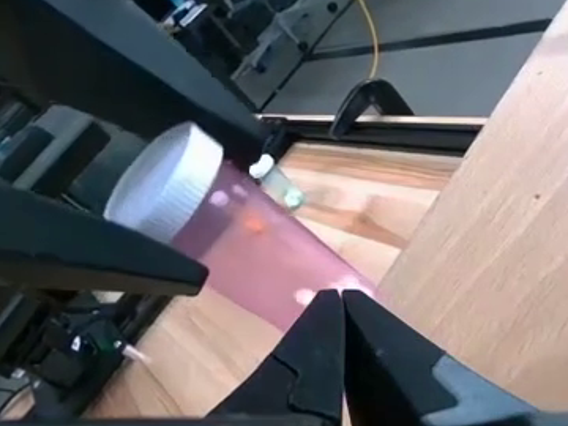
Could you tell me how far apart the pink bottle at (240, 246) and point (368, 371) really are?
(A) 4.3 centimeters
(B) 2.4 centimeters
A
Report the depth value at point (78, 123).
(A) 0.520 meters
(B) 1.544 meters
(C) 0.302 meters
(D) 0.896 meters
D
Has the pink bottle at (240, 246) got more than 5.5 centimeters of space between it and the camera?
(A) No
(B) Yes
B
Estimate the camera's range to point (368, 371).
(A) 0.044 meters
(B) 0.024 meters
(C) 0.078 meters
C
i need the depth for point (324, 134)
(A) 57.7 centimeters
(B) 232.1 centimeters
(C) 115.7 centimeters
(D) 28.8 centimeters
A
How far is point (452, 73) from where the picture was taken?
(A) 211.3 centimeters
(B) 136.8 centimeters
A
